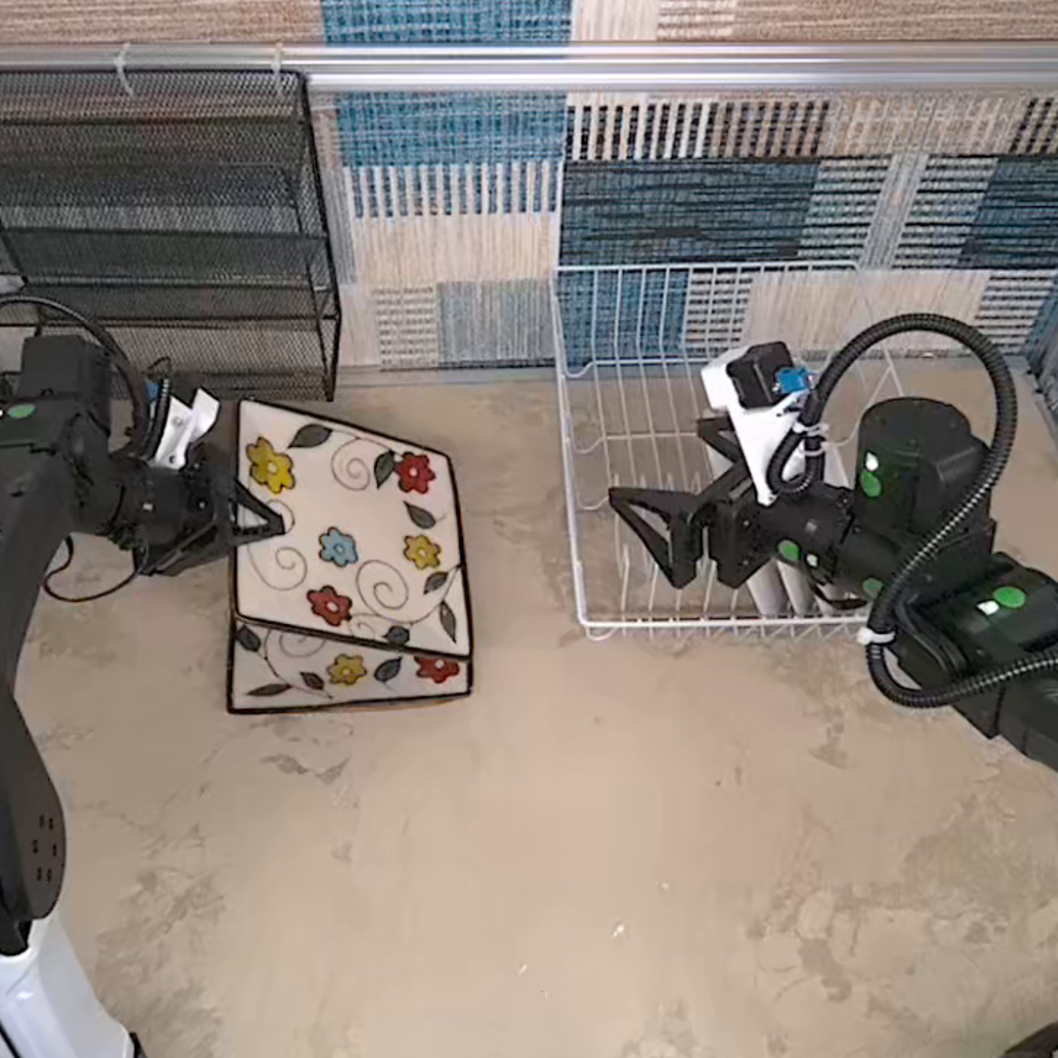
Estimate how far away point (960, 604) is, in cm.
58.4
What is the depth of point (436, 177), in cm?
108.4
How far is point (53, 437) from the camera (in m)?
0.635
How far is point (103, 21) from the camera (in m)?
0.939
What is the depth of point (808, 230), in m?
1.143
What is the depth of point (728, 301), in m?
1.204
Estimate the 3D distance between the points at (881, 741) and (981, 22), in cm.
62.8
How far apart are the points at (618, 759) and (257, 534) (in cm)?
36.3
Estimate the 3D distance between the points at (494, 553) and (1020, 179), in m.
0.636
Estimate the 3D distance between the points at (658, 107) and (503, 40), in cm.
16.2
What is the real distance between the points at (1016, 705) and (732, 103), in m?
0.658
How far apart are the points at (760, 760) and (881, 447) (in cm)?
44.0
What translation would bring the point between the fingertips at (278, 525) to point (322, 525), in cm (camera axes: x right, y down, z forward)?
3.4, 0.0, 0.4
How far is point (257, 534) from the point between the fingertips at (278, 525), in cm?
4.0
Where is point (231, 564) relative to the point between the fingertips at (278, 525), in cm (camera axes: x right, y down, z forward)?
-2.5, 2.7, -5.1
